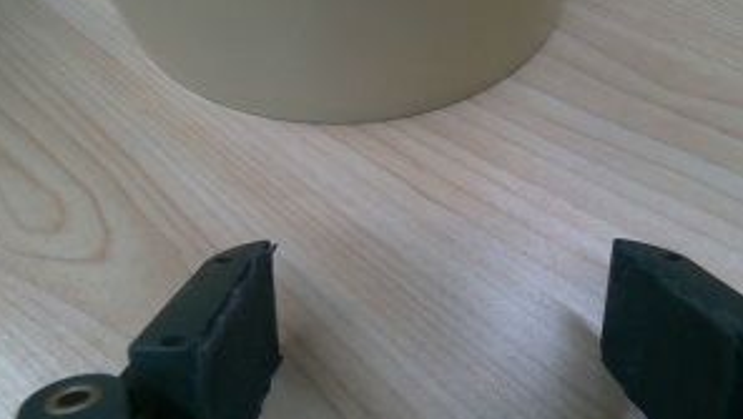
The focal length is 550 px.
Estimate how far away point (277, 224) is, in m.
0.12
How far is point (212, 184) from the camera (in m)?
0.13
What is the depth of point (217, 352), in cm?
6.2
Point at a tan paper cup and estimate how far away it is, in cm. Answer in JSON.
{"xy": [332, 31], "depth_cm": 11.1}
